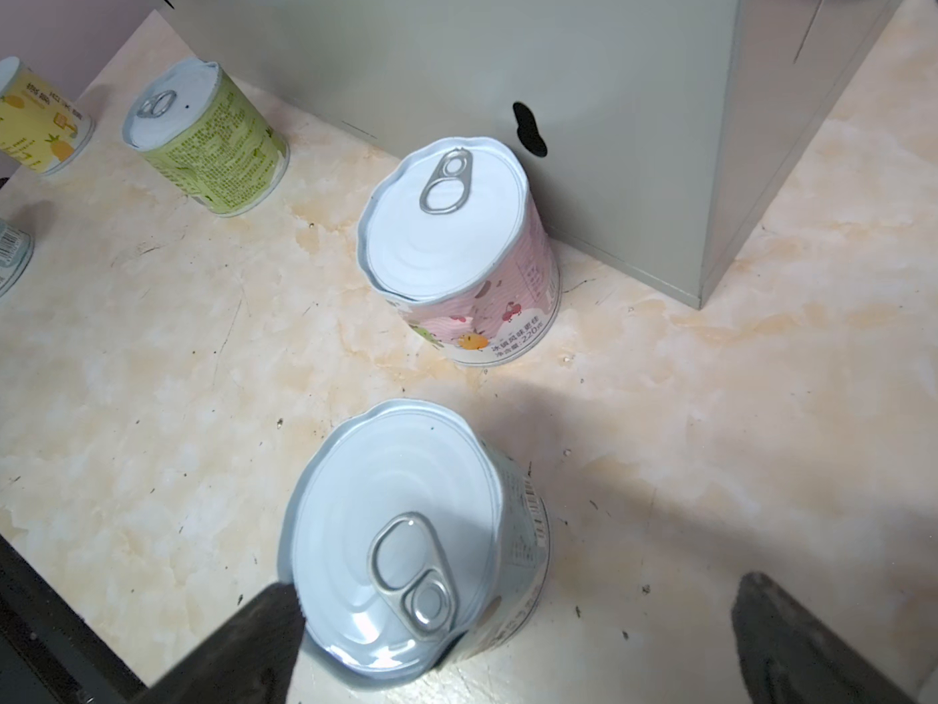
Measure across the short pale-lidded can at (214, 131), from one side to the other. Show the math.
True span ≈ 7.1 cm
Opposite edges: (171, 182), (245, 96)
Span in pixels = √((245 − 171)² + (182 − 96)²) = 113 px
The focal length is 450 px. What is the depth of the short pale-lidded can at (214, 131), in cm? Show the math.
Distance from the camera = focal length × true span / span in pixels = 450 × 7.1 / 113 = 28.3 cm
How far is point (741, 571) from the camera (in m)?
0.155
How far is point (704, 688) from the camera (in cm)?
14.6
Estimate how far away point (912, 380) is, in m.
0.163
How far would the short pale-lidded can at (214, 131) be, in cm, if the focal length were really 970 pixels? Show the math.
Distance from the camera = focal length × true span / span in pixels = 970 × 7.1 / 113 = 60.9 cm
